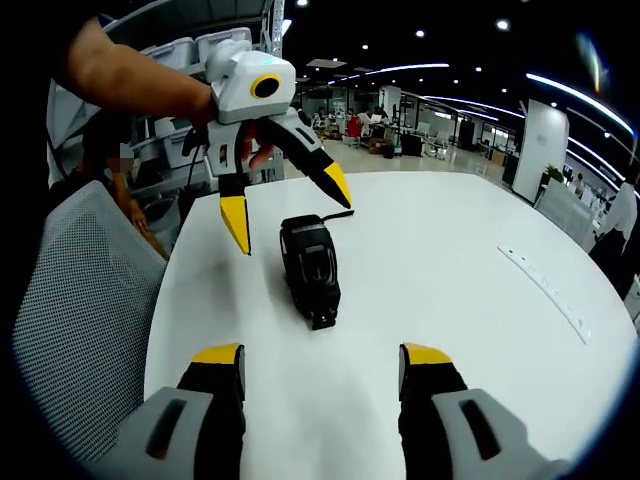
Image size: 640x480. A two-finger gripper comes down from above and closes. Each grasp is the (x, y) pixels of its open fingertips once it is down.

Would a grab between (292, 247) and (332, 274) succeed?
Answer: No

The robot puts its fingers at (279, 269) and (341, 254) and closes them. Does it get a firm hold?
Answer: Yes

